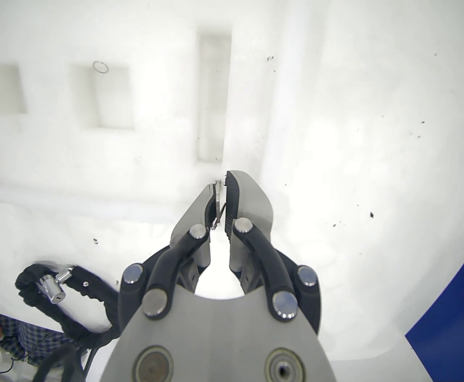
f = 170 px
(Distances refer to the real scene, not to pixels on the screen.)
Q: How far is the spot at pixel (282,232) to the spot at pixel (220,134)?
A: Looks like 14.4 cm.
Q: depth of the spot at pixel (47,191) relative to the spot at pixel (124,113), how much more
A: My estimate is 3.1 cm.
Q: Depth reading at the spot at pixel (322,108)?
A: It's 15.5 cm away.
Q: Could you figure out which of the spot at pixel (220,134) and the spot at pixel (282,232) is farther away?
A: The spot at pixel (282,232) is the farther one.
Q: How much is the distance from the spot at pixel (52,109) to the spot at pixel (274,94)?
A: Close to 18.5 cm.
Q: Is the camera more than 6.7 cm away from the spot at pixel (52,109)? (yes/no)
A: yes
